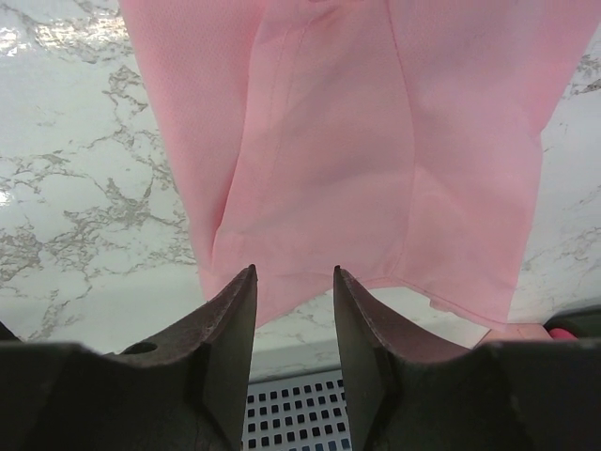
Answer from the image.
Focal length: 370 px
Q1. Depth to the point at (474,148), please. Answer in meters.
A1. approximately 0.210 meters

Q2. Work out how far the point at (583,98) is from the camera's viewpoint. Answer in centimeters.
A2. approximately 20.5 centimeters

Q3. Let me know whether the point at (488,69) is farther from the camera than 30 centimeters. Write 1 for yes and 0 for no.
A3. 0

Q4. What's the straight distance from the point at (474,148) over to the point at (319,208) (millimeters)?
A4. approximately 96 millimeters

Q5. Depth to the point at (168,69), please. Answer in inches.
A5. approximately 6.3 inches

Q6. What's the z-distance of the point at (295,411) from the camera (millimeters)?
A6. approximately 317 millimeters

